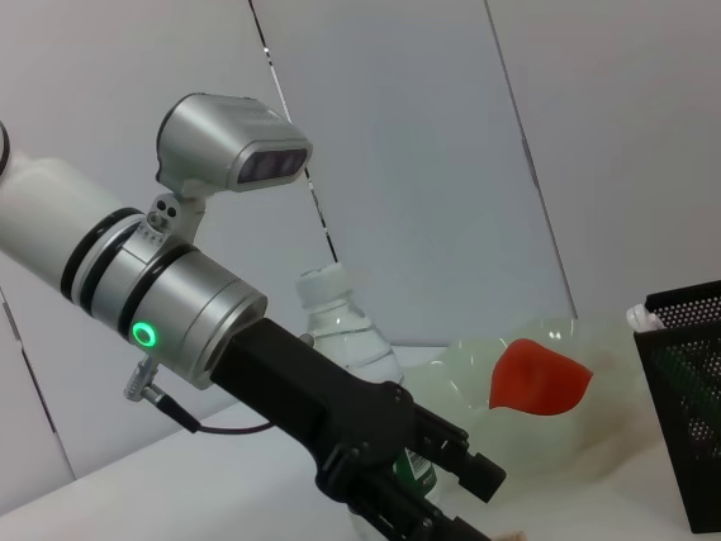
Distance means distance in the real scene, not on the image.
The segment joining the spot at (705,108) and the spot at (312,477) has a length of 41 cm.
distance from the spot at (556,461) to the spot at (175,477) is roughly 40 cm
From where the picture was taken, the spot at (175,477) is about 75 cm away.
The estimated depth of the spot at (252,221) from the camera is 99 cm.
